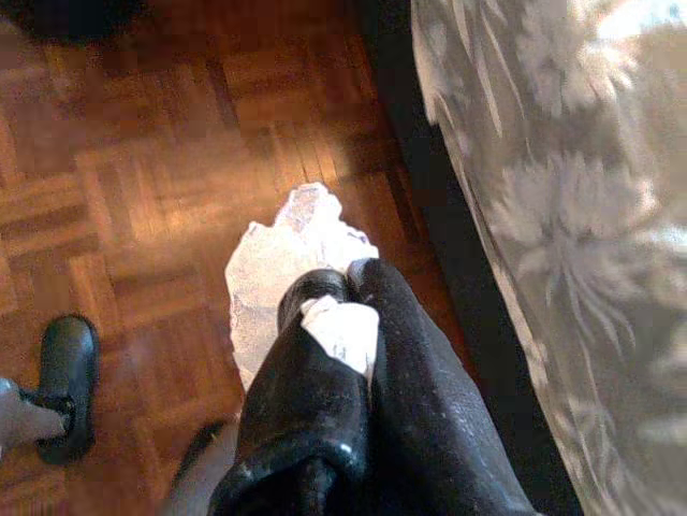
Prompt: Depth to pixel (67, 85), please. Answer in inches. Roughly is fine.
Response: 26 inches

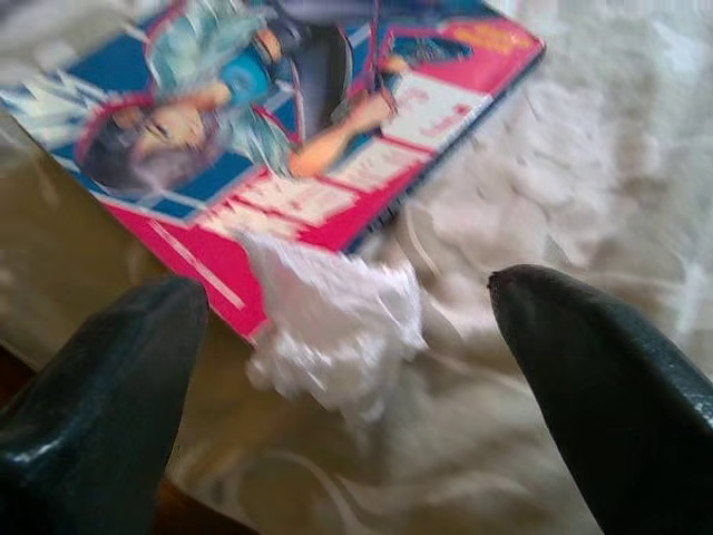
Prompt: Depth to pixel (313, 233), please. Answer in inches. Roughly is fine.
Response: 7 inches

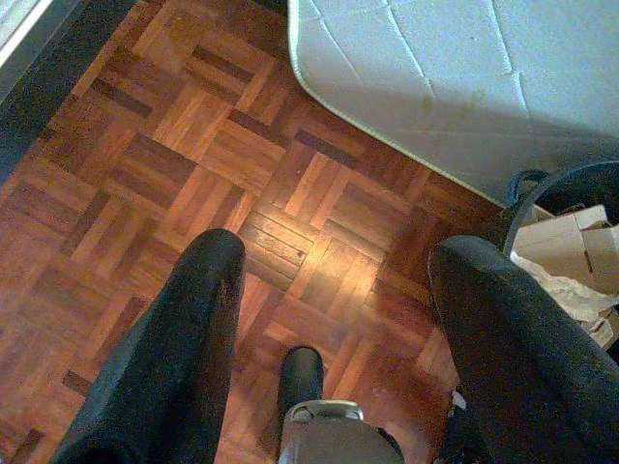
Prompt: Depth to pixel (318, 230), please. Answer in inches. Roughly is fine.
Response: 27 inches

